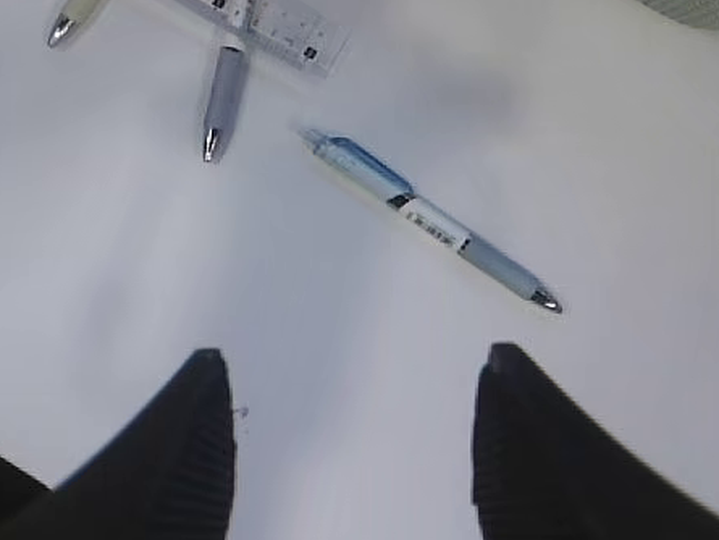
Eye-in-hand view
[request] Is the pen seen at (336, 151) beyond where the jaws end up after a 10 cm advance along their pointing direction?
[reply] yes
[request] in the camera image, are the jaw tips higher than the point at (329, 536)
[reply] yes
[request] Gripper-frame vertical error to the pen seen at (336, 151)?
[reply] down 5.9 cm
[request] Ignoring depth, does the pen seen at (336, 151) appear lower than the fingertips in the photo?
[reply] no
